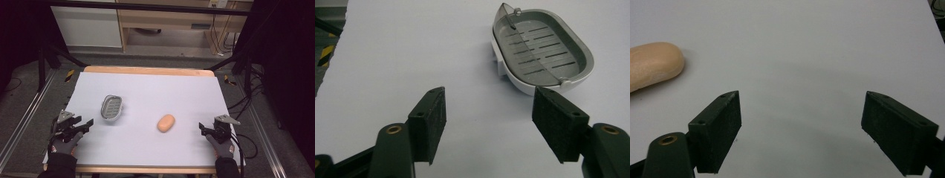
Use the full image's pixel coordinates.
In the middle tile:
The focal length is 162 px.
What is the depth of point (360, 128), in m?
0.148
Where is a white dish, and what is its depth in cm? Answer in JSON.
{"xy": [542, 50], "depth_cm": 18.6}
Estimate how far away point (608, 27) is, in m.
0.321
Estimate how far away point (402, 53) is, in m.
0.212
